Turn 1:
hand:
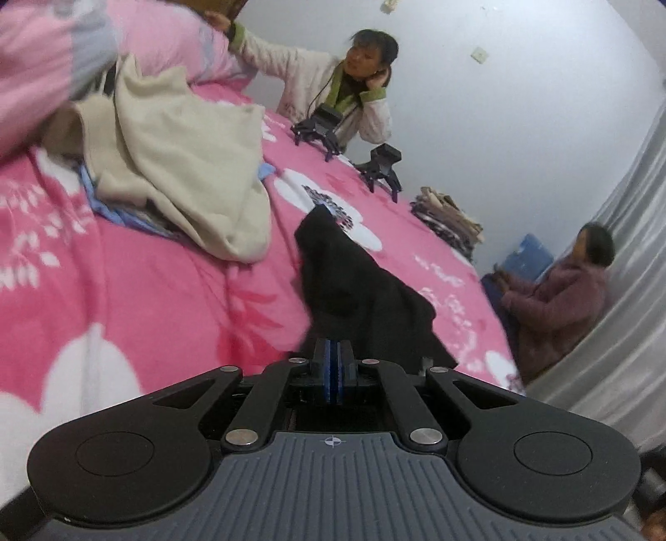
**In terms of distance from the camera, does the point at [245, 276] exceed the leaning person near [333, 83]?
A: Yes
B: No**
B

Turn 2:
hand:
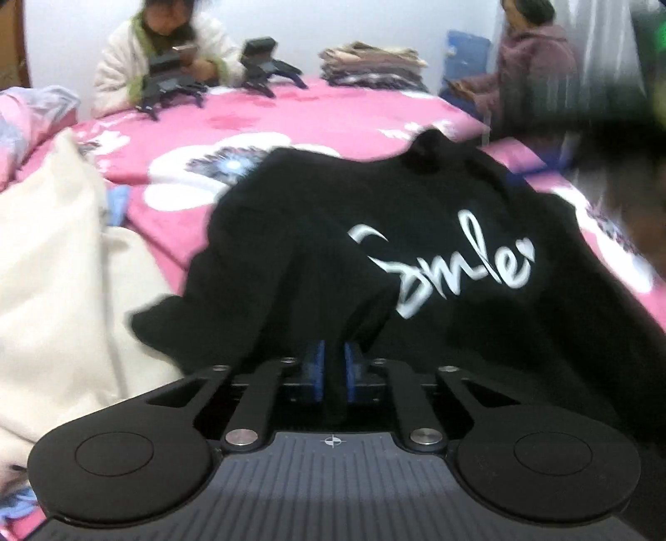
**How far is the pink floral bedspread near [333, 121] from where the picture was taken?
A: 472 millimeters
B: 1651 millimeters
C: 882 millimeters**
A

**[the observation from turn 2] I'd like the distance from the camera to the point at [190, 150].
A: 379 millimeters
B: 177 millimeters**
A

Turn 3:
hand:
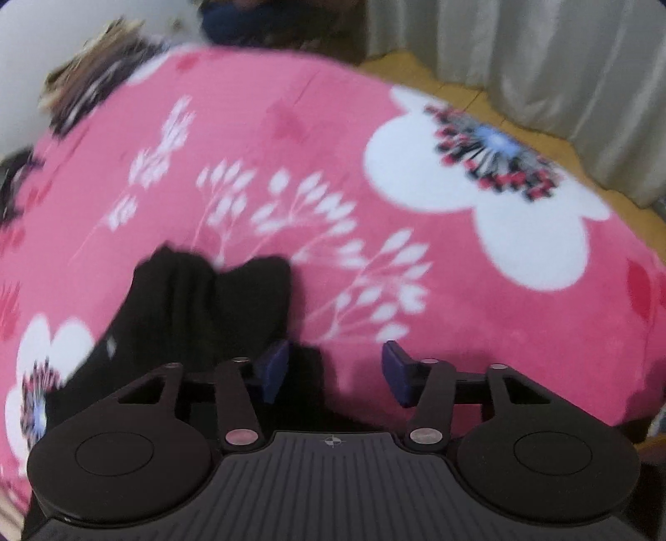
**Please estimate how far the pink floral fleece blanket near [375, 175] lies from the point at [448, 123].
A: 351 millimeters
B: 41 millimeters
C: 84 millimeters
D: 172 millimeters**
C

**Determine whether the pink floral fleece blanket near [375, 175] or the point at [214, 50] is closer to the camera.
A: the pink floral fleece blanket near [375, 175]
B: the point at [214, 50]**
A

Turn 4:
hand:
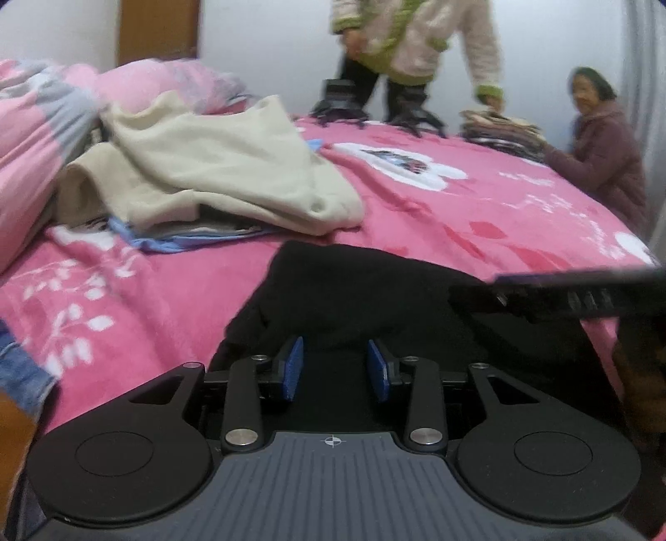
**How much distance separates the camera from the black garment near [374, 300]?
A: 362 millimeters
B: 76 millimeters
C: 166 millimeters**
C

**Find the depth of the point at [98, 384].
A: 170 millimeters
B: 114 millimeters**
B

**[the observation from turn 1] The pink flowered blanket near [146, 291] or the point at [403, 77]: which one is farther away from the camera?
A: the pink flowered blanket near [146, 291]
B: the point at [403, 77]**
B

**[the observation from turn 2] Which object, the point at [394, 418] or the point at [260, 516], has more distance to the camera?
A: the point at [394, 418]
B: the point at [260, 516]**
A

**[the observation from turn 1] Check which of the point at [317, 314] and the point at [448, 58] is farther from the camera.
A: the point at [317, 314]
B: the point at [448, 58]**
B

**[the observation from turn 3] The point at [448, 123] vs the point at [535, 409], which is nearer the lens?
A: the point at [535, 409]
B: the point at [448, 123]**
A

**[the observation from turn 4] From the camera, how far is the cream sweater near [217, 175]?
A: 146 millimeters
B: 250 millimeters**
B

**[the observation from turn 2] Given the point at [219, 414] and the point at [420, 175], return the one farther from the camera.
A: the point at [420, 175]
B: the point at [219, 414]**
A

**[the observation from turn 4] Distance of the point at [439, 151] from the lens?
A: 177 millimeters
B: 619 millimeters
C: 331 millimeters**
B

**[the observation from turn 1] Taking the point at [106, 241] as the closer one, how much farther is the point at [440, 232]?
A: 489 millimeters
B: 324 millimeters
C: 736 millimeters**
C

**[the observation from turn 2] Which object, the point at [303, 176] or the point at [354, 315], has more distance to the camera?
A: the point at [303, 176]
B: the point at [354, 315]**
A

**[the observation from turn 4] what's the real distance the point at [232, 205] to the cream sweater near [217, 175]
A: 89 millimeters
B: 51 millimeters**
B

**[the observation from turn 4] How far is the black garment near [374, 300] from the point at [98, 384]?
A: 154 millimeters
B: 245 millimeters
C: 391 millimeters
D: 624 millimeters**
A

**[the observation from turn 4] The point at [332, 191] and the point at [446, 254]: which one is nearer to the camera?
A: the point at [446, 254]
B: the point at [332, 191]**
A

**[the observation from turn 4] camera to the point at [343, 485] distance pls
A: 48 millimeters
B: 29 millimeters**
A

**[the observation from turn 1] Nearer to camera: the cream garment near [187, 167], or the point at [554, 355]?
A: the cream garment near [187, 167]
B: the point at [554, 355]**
A

